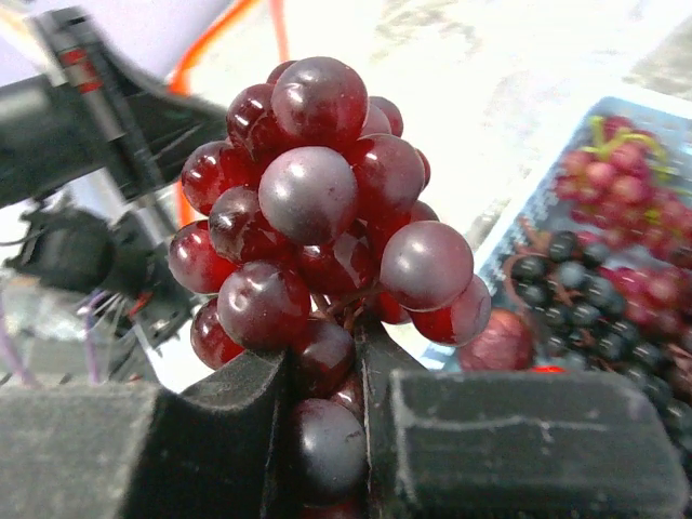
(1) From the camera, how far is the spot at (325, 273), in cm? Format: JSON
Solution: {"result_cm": 9.8}
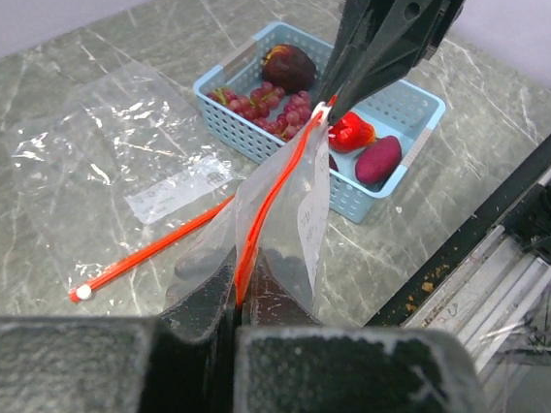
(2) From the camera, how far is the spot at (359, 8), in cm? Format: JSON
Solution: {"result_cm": 23.3}
